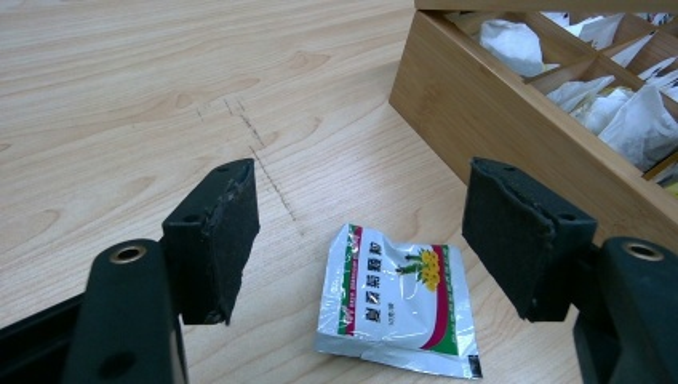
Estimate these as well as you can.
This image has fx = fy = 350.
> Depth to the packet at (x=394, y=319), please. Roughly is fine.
164 mm
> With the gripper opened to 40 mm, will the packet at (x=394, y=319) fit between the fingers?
No
